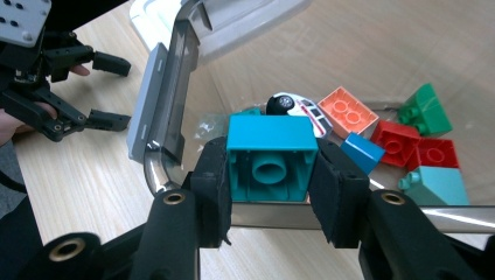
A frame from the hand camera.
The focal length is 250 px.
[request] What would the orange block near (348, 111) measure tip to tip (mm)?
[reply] Around 49mm
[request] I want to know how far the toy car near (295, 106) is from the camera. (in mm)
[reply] Around 227mm
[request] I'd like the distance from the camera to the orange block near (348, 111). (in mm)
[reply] Around 243mm
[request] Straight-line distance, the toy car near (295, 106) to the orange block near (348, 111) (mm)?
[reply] Around 56mm
